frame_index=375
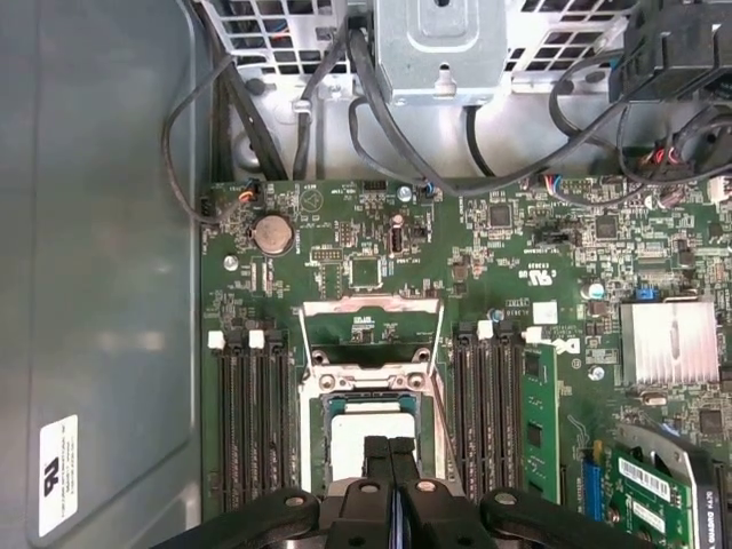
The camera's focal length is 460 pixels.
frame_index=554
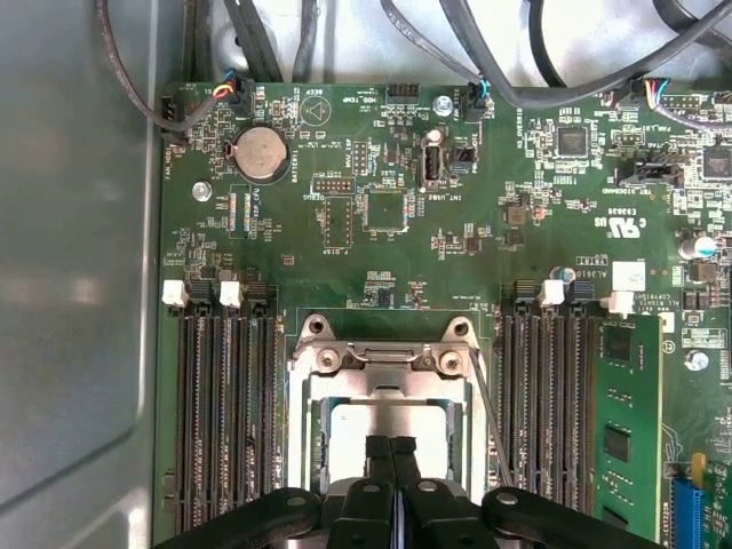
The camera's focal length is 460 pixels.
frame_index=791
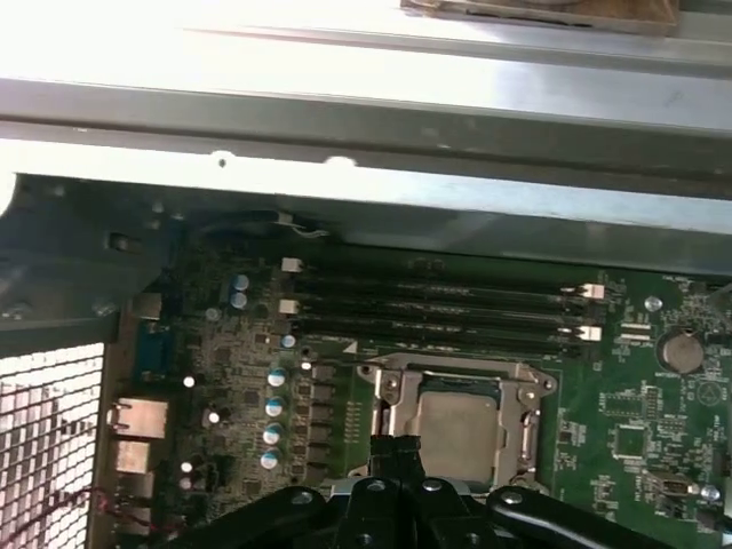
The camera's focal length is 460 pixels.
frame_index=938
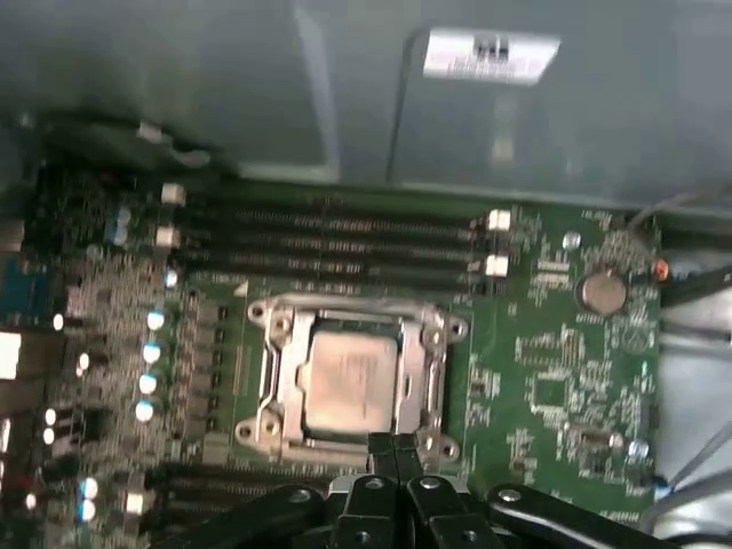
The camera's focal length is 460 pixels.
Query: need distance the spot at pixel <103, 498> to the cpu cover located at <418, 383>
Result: 15.3 cm
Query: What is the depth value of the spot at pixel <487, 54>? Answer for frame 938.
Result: 10.9 cm
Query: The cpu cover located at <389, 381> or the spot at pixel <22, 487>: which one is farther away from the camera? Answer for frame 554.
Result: the cpu cover located at <389, 381>
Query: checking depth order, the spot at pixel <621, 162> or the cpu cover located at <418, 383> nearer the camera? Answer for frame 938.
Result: the spot at pixel <621, 162>
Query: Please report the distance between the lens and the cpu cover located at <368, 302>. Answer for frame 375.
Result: 24.2 cm
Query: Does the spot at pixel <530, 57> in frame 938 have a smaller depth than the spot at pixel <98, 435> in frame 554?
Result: yes
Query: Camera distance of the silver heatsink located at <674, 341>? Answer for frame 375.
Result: 23.3 cm
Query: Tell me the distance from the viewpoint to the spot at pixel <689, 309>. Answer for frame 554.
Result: 17.6 cm
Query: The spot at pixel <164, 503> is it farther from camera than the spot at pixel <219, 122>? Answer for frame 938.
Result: yes
